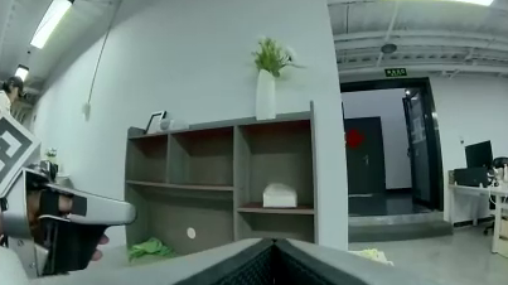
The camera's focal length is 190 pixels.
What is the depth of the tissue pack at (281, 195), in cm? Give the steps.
Real size ≈ 10.1 cm
Edges: (262, 195), (296, 195)
Size in the image = 296 - 262 = 34 px
Depth = focal length · real size / size in the image = 190 · 10.1 / 34 = 56.4 cm
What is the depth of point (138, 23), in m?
1.152
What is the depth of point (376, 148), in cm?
363.4
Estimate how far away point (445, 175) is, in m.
2.473
